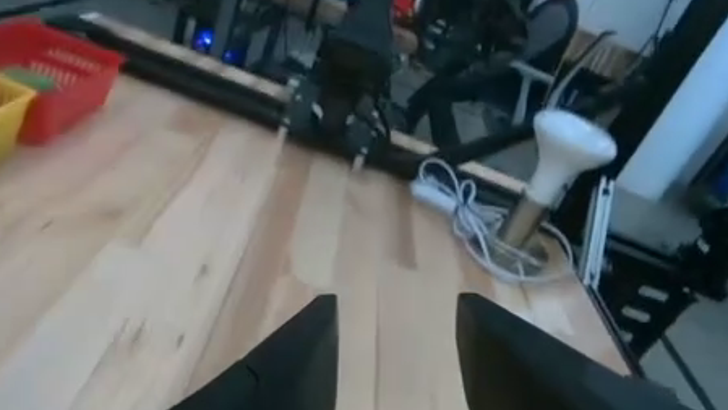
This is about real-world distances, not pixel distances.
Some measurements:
Q1. how far point 96,234 from point 543,230
A1. 57.8 centimeters.

Q2. What distance is there between point 349,115 and point 490,284?
A2. 29.2 centimeters.

Q3. What is the distance between the camera and point 543,230?
A3. 74.7 centimeters.

Q4. Find the real distance, not the image one, between point 182,200 and point 239,156.
A4. 13.0 centimeters.

Q5. Tell me the distance from the camera to point 182,200.
A5. 48.3 centimeters.

